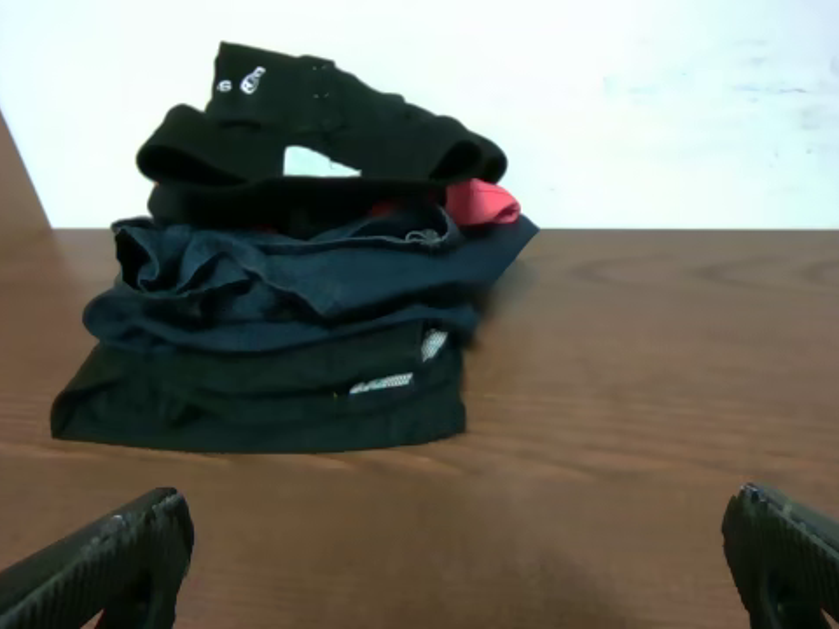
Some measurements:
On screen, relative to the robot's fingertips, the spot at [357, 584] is lower.
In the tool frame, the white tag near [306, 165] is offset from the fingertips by 4 inches left, 0 inches up and 11 inches forward.
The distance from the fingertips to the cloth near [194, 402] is 12 inches.
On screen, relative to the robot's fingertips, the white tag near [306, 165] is higher.
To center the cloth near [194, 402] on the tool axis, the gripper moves 6 inches left and 5 inches down.
